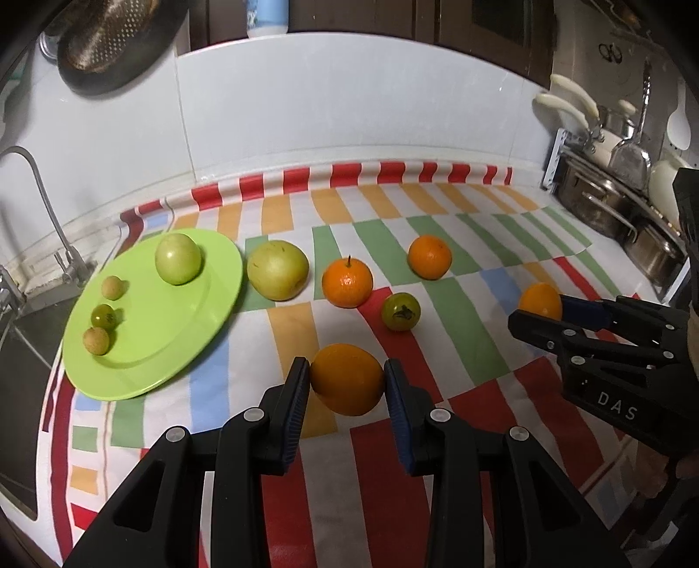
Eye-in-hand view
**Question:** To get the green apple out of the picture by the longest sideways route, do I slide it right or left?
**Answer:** right

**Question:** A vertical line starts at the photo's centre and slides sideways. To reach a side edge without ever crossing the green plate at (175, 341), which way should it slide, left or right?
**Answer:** right

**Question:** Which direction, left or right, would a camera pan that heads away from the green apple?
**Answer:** right

